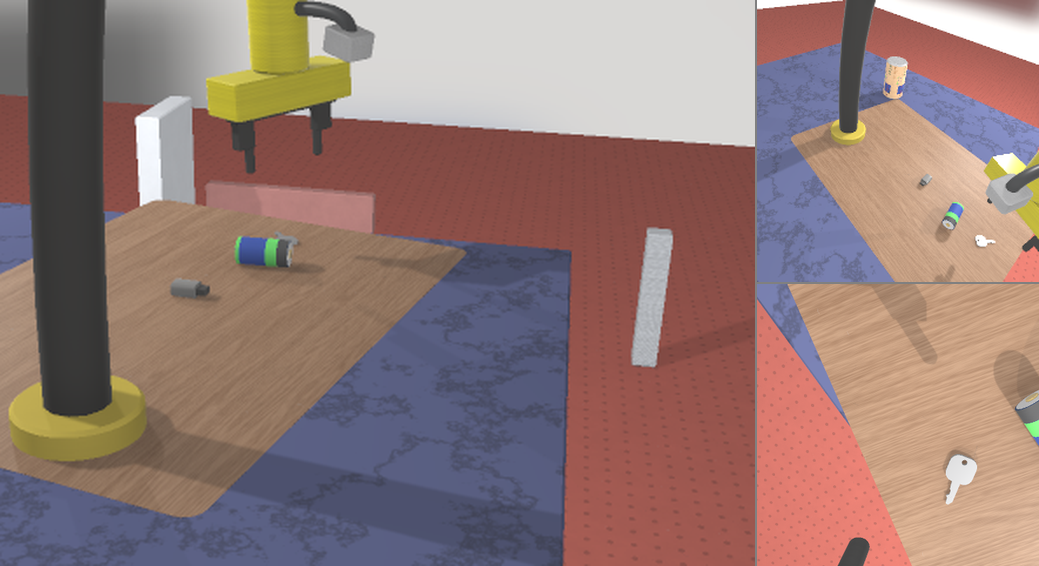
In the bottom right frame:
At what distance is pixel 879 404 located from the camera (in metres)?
0.201

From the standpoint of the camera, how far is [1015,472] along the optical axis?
0.632ft

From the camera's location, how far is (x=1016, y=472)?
193 mm

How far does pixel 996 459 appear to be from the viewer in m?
0.193

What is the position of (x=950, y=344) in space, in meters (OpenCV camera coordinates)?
(0.035, -0.054, 0.184)

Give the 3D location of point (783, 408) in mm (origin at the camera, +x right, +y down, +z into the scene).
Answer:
(-458, -66, 1242)

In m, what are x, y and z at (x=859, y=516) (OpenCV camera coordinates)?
(-0.165, 0.405, 1.282)

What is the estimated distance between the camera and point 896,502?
0.213 metres

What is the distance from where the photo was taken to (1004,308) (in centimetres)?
17.4

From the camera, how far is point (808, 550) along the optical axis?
135.8 cm

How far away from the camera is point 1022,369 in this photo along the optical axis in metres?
0.179

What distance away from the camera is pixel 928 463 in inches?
7.99
